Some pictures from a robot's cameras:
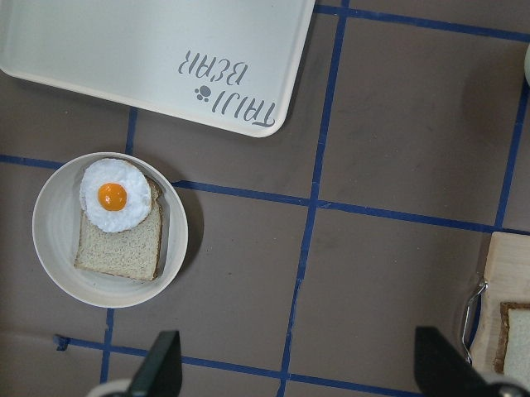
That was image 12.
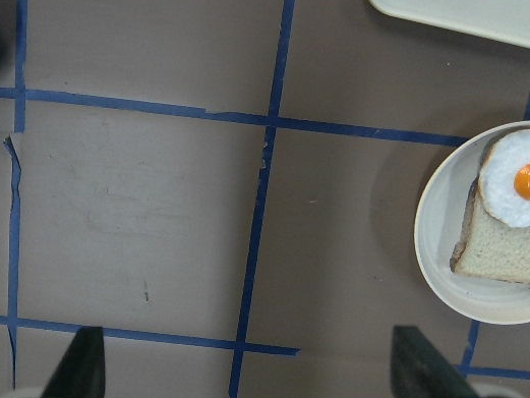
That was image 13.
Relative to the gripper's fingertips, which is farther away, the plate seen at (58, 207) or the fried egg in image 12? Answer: The plate.
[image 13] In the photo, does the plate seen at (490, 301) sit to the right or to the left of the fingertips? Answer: Right.
